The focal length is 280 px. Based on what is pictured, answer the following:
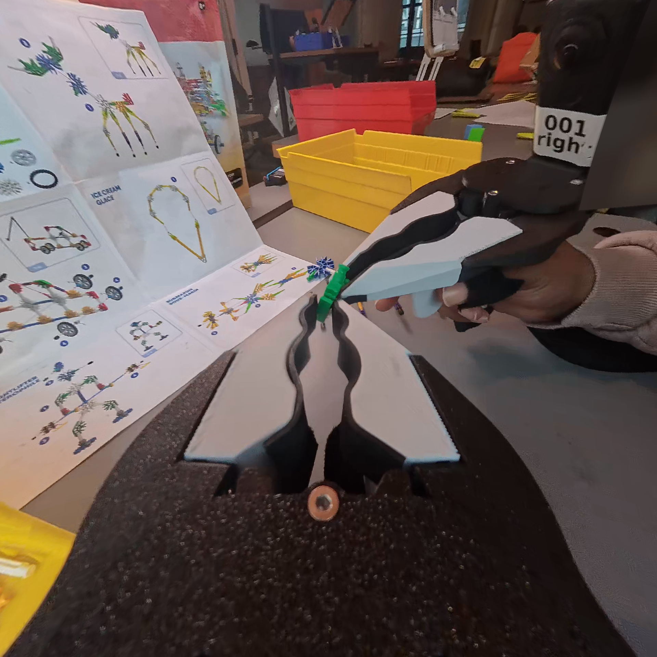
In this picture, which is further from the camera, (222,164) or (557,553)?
(222,164)

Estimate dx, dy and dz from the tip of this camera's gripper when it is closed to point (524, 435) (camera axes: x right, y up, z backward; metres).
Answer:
(0.149, -0.096, -0.058)

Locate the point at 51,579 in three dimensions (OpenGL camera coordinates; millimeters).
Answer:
(-163, -148, -162)

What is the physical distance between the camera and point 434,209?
0.17 m

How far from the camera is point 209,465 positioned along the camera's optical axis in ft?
0.20

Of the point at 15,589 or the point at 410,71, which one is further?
the point at 410,71

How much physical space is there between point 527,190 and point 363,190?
11.47 inches

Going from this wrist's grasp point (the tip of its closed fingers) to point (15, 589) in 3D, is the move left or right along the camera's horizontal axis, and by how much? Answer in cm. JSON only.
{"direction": "left", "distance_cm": 18.1}

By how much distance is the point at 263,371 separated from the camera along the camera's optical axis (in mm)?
88

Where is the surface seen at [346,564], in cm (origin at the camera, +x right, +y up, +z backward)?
(0.3, -3.8, -4.5)

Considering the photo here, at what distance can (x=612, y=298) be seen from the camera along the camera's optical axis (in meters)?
0.19

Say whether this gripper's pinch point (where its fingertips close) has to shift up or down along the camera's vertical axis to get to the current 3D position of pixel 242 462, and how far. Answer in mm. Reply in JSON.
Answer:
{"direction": "down", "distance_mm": 45}

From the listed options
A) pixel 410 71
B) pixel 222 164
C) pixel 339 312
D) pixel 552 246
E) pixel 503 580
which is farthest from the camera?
pixel 410 71

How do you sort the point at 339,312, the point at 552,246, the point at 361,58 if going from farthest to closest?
the point at 361,58
the point at 552,246
the point at 339,312

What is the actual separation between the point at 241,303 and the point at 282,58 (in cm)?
305.4

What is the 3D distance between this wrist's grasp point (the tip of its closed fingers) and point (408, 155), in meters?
0.53

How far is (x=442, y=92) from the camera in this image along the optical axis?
1219mm

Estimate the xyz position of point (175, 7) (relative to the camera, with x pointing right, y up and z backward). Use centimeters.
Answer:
(-19.3, 40.3, -34.6)

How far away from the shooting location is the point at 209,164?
391 millimetres

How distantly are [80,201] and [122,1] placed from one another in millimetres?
255

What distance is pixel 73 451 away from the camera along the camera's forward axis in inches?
8.72

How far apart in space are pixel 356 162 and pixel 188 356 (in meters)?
0.57

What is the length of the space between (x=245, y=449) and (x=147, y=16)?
21.18 inches

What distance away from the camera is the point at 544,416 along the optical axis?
0.22 m

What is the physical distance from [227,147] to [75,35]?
0.22 meters

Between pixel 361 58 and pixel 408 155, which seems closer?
pixel 408 155

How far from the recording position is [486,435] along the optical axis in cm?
6.9
